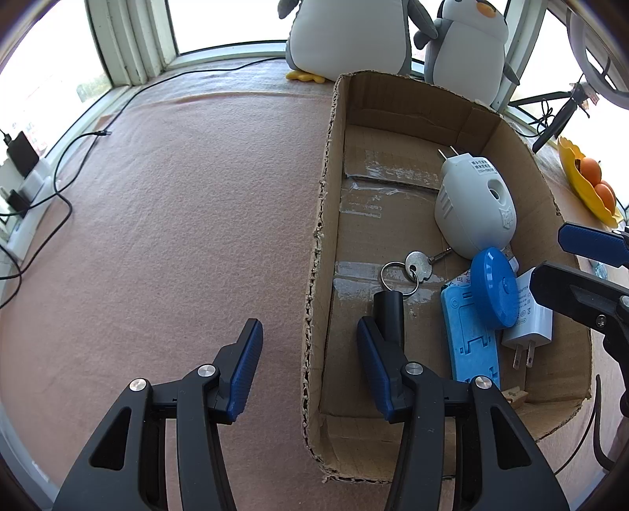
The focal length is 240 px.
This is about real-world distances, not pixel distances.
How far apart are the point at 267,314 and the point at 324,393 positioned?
5.4cm

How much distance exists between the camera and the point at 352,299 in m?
0.14

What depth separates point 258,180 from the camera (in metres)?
0.18

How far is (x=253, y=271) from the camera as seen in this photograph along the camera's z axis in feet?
0.48

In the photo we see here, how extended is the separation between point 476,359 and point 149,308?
0.665 ft

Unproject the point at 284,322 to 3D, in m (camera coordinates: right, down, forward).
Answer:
(-0.014, 0.034, 0.133)

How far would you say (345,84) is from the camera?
160 mm

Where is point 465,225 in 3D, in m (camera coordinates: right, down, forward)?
(0.097, -0.022, 0.126)

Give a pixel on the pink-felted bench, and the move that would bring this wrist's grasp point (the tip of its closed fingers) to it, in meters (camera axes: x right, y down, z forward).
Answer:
(177,204), offset (-0.104, -0.079, 0.036)

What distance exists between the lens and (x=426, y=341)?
123 millimetres

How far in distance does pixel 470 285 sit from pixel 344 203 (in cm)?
10.0

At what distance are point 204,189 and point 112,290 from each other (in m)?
0.11

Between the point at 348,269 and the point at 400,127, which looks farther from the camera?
the point at 400,127

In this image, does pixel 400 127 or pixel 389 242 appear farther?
pixel 400 127

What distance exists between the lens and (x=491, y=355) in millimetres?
104

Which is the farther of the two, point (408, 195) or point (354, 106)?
point (354, 106)

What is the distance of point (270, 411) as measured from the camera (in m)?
0.11

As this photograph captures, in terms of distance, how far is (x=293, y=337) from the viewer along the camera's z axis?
129 mm
